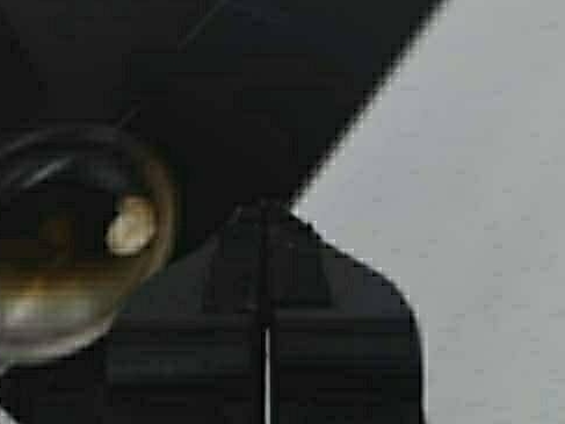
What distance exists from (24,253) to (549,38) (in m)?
0.46

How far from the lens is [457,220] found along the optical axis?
546 mm

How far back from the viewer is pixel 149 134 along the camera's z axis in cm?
60.8

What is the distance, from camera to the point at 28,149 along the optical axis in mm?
583

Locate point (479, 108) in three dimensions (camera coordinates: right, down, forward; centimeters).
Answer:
(15.6, -8.2, 58.8)

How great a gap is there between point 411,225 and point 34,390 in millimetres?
291

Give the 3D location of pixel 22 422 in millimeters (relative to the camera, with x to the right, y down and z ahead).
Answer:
(-177, 143, 515)

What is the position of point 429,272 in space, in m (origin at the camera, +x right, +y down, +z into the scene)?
(0.104, 0.043, 0.530)

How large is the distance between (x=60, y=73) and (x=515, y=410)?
458 mm

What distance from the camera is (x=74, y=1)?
0.69m

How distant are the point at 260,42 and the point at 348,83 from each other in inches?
3.53

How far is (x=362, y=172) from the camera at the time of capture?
57.4 centimetres

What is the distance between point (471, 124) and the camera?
582mm

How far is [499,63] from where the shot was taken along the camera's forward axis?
60.5cm

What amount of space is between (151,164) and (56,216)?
0.09 m

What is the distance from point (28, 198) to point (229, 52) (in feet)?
0.67

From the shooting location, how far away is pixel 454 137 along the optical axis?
1.897ft

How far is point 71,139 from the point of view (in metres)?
0.58
